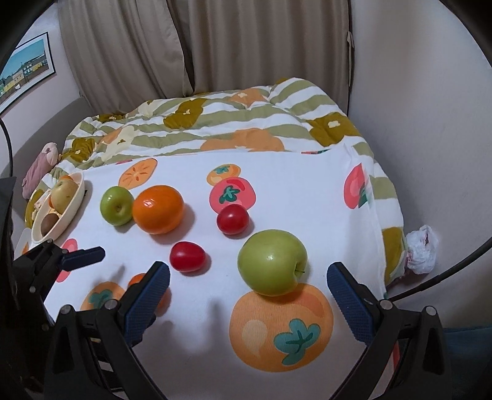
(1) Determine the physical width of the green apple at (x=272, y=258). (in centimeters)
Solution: 5.0 centimeters
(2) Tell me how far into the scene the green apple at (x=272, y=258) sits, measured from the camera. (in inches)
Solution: 5.1 inches
